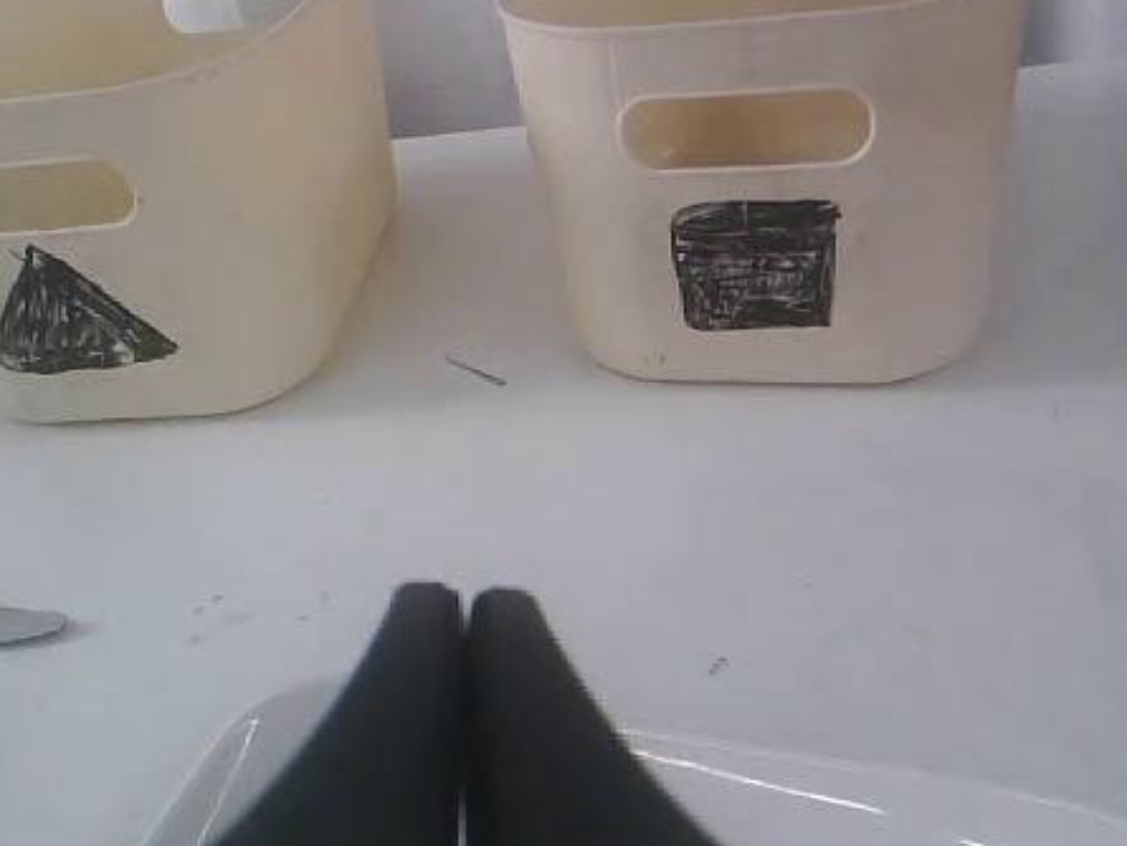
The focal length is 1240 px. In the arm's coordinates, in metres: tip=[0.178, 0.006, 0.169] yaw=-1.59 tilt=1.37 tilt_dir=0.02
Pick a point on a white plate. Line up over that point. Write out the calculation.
White plate: at (872, 842)
Where the gripper would land: below the picture
Error right in the picture ≈ 0.070 m
Error up in the picture ≈ 0.122 m
Picture right, in the arm's axes = (cos(yaw), sin(yaw)) = (cos(-1.59), sin(-1.59)) = (-0.019, -1.000)
Picture up, in the arm's axes = (-sin(yaw), cos(yaw)) = (1.000, -0.019)
Move = error right × picture right + error up × picture up = 0.070 × (-0.019, -1.000) + 0.122 × (1.000, -0.019) = (0.121, -0.072) m
Target = tip + move = (0.178, 0.006) + (0.121, -0.072) = (0.299, -0.066) m
Distance to move = √(0.121² + (-0.072)²) = 0.141 m
Lined up before moving (within 0.02 m)? 0.141 ≥ 0.02, so no
